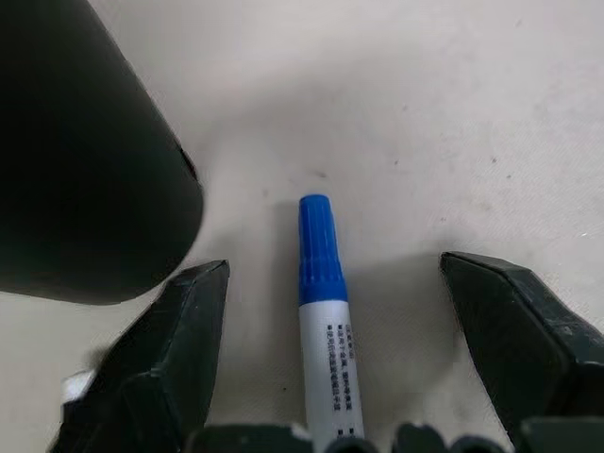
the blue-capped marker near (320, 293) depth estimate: 9.8cm
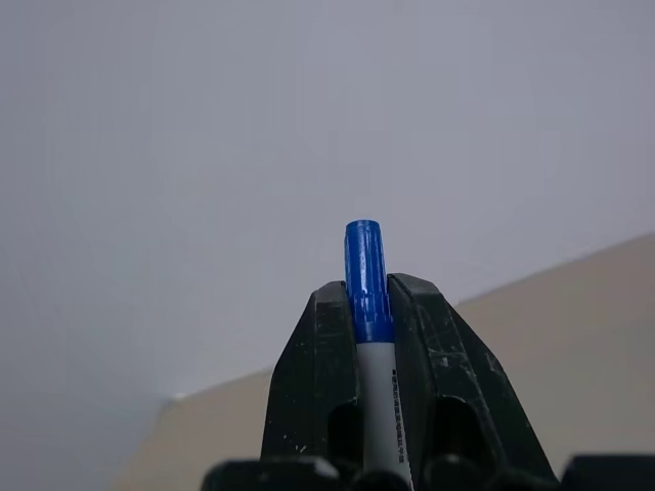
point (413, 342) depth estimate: 7.0cm
